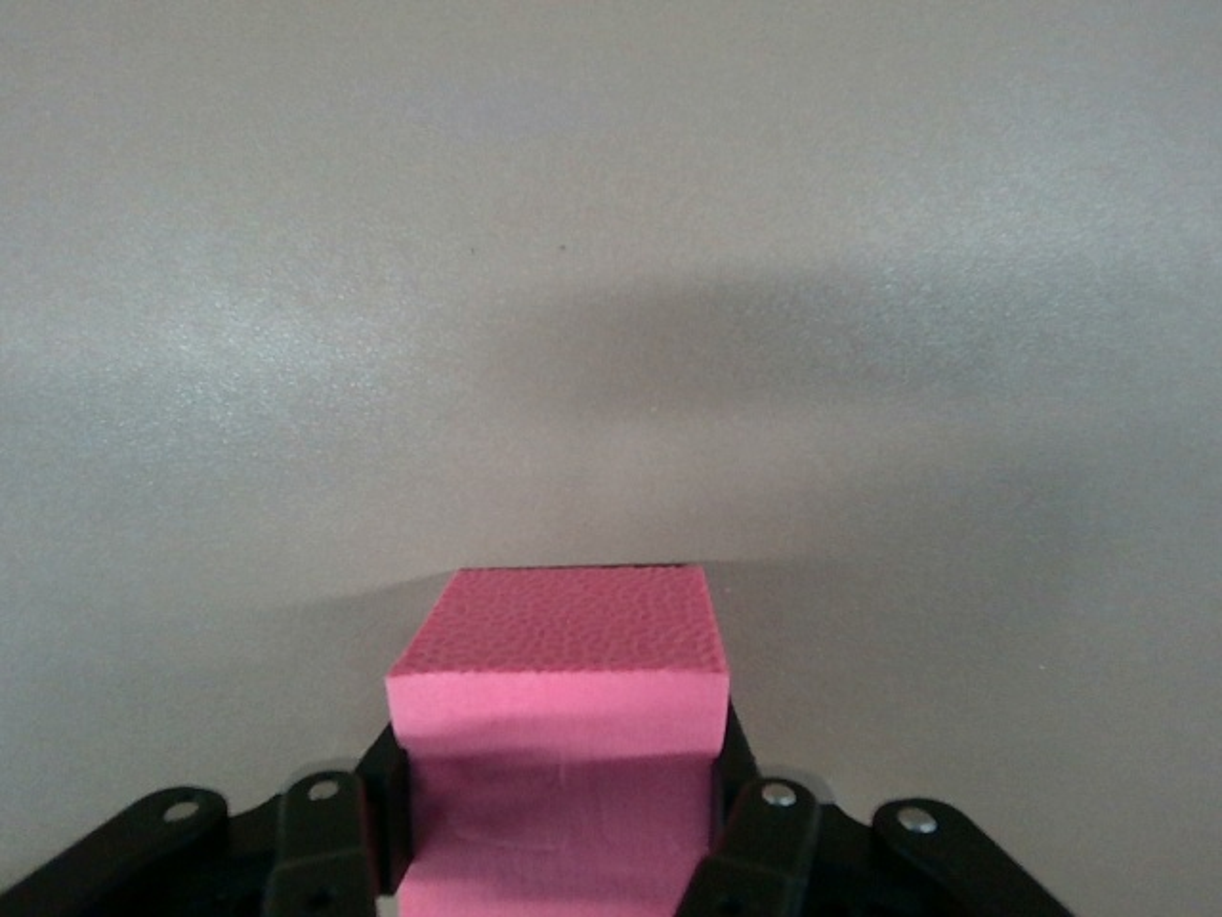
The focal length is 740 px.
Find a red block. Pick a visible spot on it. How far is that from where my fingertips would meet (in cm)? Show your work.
Where the fingertips would meet: pixel (570, 746), depth ≈ 16.4 cm
Red block: pixel (562, 692), depth ≈ 12.4 cm
Ahead = object depth − fingertip depth = 12.4 − 16.4 = -4.0 cm
Right of the fingertips ≈ 0.1 cm
Down from the fingertips ≈ -2.4 cm
Straight-line distance = √(ahead² + right² + down²) = √((-4.0)² + 0.1² + (-2.4)²) = 4.7 cm
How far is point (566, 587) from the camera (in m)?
0.17
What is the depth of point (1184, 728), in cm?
19.9
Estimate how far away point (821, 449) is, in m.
0.18
